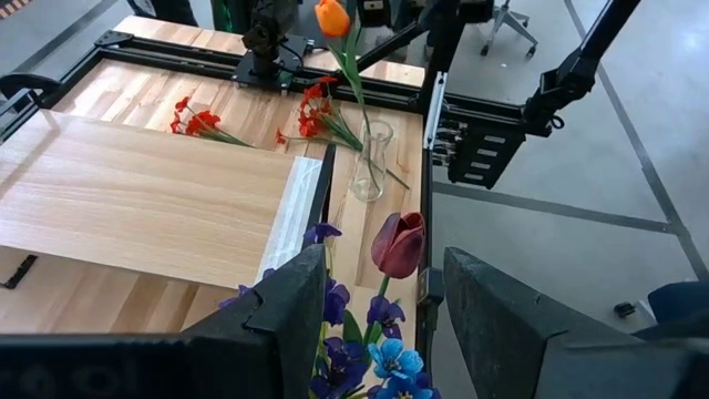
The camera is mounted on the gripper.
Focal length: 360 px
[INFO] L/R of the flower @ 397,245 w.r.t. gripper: Right
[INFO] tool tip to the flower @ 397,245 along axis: 0.115 metres
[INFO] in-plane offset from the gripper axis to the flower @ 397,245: 0.016 metres to the right and 0.051 metres down
